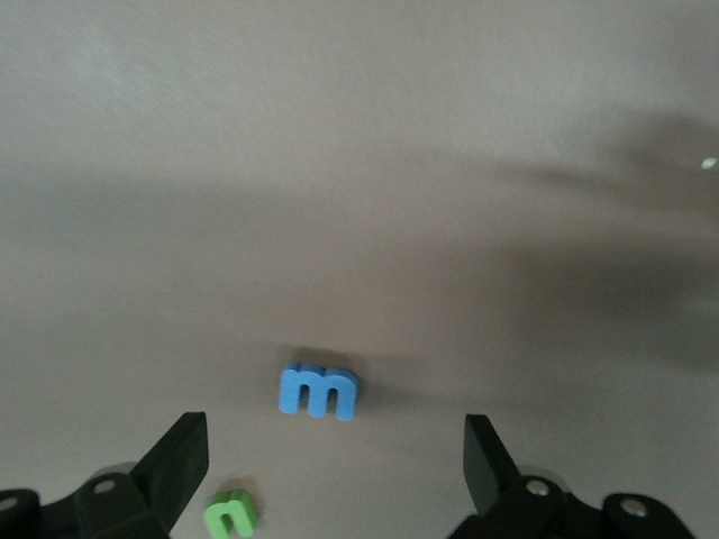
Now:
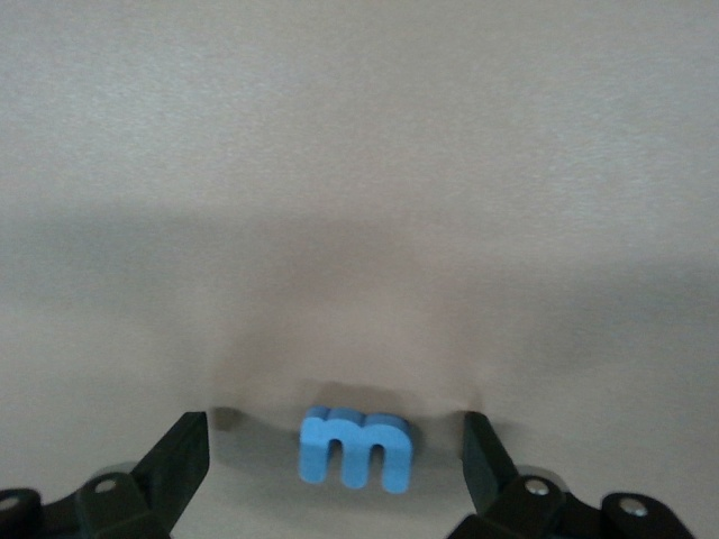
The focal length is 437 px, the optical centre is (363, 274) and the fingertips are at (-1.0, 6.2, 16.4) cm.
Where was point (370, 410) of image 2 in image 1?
[329, 365]
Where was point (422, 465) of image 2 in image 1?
[363, 402]
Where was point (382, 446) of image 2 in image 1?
[336, 389]
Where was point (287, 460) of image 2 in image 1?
[270, 399]
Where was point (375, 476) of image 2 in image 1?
[331, 410]
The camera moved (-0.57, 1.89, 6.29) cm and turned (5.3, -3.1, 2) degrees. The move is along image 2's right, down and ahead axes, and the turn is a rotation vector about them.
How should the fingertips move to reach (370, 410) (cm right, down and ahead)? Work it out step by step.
In image 1: (329, 365)
Lens distortion: small
Without the rotation = (329, 365) rotated by (-5.3, 3.1, -2) degrees = (356, 409)
Parallax in x = 356 − 370 = -14 px
Pixels from centre = 356 − 363 = -7 px
Depth = (focal length × move right − pixels from centre × move ahead) ÷ parallax = (437 × (-0.57) − (-7) × 6.29) ÷ (-14) = (-249.09 − (-44.03)) ÷ (-14) = -205.06 ÷ (-14) = 14.6 cm
Right of the camera = (x − centre x) × depth ÷ focal length = (370 − 363) × 14.6 ÷ 437 = 0.2 cm
Down from the camera = (y − centre y) × depth ÷ focal length = (410 − 274) × 14.6 ÷ 437 = 4.5 cm
From the fingertips = (right, down, depth) − fingertips = (0.2, 4.5, 14.6) − (-1.0, 6.2, 16.4) = (1.2, -1.7, -1.8) cm
Would closing now pinch that exact spot? maybe
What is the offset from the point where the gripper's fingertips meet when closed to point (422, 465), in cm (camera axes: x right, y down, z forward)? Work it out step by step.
In image 1: (363, 402)
Lens distortion: small
Without the rotation = (363, 402) rotated by (-5.3, 3.1, -2) degrees = (392, 447)
Parallax in x = 392 − 422 = -30 px
Pixels from centre = 392 − 363 = 29 px
Depth = (focal length × move right − pixels from centre × move ahead) ÷ parallax = (437 × (-0.57) − 29 × 6.29) ÷ (-30) = (-249.09 − 182.41) ÷ (-30) = -431.5 ÷ (-30) = 14.4 cm
Right of the camera = (x − centre x) × depth ÷ focal length = (422 − 363) × 14.4 ÷ 437 = 1.9 cm
Down from the camera = (y − centre y) × depth ÷ focal length = (465 − 274) × 14.4 ÷ 437 = 6.3 cm
From the fingertips = (right, down, depth) − fingertips = (1.9, 6.3, 14.4) − (-1.0, 6.2, 16.4) = (2.9, 0.1, -2.0) cm
Would closing now pinch that exact spot? maybe
